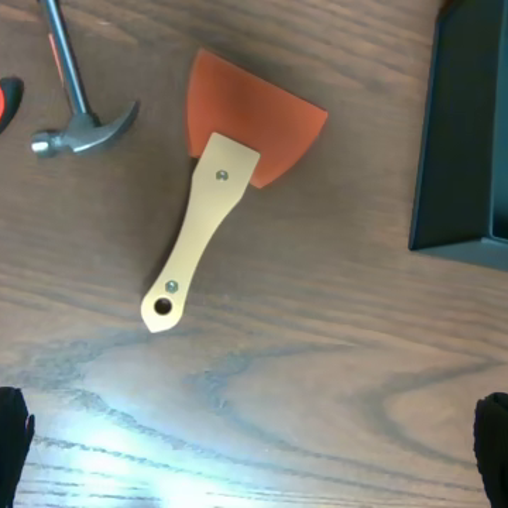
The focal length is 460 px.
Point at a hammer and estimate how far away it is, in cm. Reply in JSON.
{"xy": [85, 134], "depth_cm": 27.7}
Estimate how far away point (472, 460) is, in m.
0.314
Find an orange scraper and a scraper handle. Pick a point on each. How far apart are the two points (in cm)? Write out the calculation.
Orange scraper: at (254, 126), depth ≈ 30.1 cm
Scraper handle: at (229, 161), depth ≈ 28.7 cm
Gap across the image ≈ 3.0 cm
Depth gap = 30.1 - 28.7 = 1.4 cm
Straight-line distance = √(gap across the image² + depth gap²) = √(3.0² + 1.4²) = 3.3 cm
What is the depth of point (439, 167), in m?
0.303
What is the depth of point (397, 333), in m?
0.313
